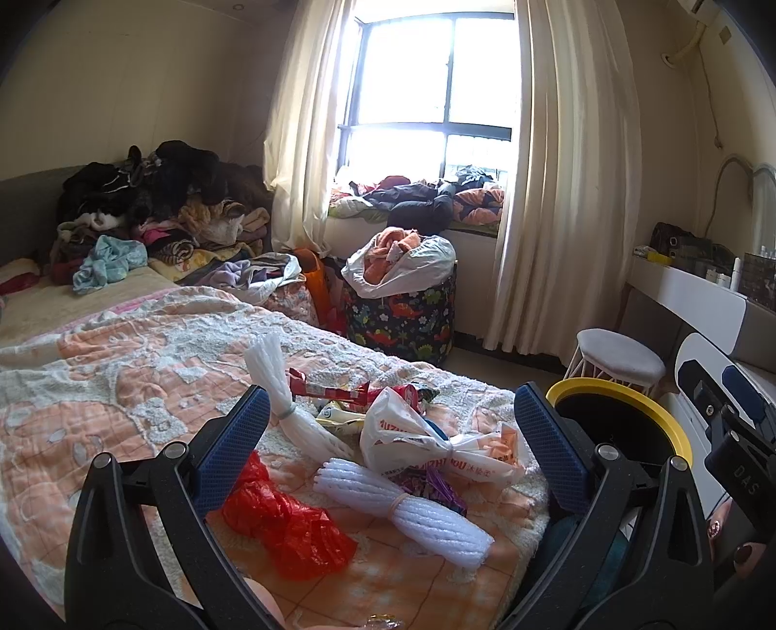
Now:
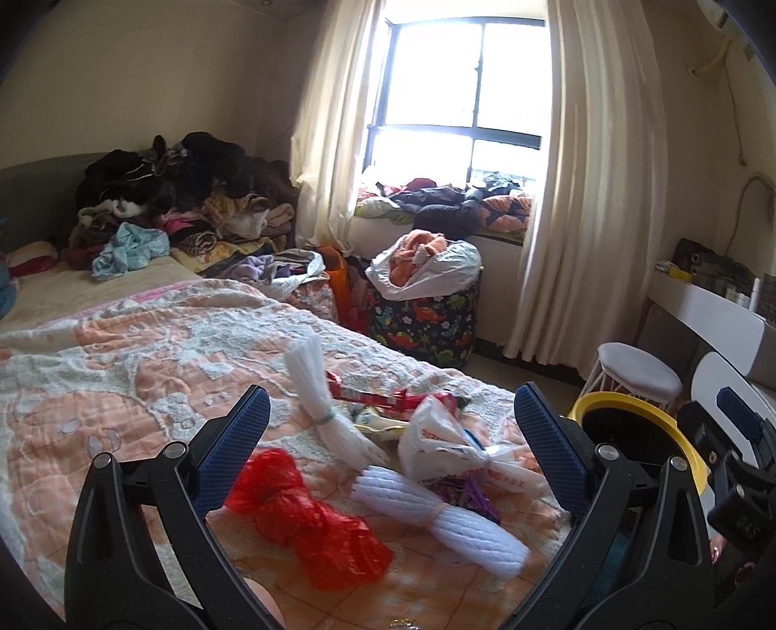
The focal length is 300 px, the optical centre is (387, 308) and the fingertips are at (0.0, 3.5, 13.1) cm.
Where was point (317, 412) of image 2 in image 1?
[277, 407]
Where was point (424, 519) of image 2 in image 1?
[386, 510]
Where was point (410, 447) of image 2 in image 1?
[368, 438]
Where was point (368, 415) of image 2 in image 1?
[330, 409]
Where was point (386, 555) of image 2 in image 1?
[350, 545]
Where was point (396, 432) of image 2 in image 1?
[358, 425]
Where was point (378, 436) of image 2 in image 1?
[340, 430]
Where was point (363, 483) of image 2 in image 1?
[324, 475]
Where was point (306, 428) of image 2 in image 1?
[275, 425]
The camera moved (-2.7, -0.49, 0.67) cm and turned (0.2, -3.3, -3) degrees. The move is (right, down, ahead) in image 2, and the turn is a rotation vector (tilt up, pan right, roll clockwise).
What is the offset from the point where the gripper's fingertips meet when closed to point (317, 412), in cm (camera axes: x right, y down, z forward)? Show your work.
Same point in image 1: (277, 407)
Lens distortion: too large to triangulate
Estimated depth ≈ 23.3 cm
Right of the camera ≈ -5.8 cm
Down from the camera ≈ 8.6 cm
From the fingertips = (right, down, depth) - fingertips = (-5.8, 8.6, 23.3) - (0.0, 3.5, 13.1) = (-5.8, 5.1, 10.2) cm
Between the fingers? no
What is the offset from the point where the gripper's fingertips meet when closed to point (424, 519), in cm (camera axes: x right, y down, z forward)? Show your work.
Same point in image 1: (386, 510)
Lens distortion: too large to triangulate
Estimated depth ≈ 18.1 cm
Right of the camera ≈ 2.7 cm
Down from the camera ≈ 15.7 cm
From the fingertips = (right, down, depth) - fingertips = (2.7, 15.7, 18.1) - (0.0, 3.5, 13.1) = (2.7, 12.2, 5.0) cm
Between the fingers? no
